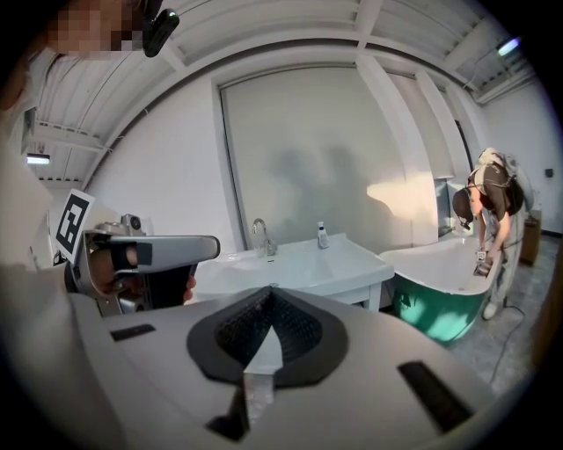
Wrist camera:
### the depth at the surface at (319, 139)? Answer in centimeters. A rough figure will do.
Estimated at 89 centimeters.

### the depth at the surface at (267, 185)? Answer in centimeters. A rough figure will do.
Estimated at 97 centimeters.

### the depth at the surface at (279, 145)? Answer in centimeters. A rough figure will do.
Estimated at 93 centimeters.

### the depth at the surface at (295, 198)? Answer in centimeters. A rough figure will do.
Estimated at 96 centimeters.

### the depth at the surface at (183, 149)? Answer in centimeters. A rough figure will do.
Estimated at 85 centimeters.

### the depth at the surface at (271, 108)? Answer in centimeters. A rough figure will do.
Estimated at 89 centimeters.

